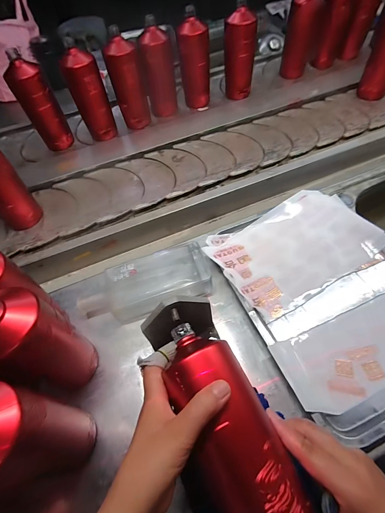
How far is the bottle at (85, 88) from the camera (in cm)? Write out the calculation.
Edges: (67, 37), (106, 140)
Physical size ≈ 27.5 cm
Apparent size = √((106 − 67)² + (140 − 37)²) = 110 px
Focal length ≈ 270 px
Depth = focal length × physical size / apparent size = 270 × 27.5 / 110 = 67.5 cm
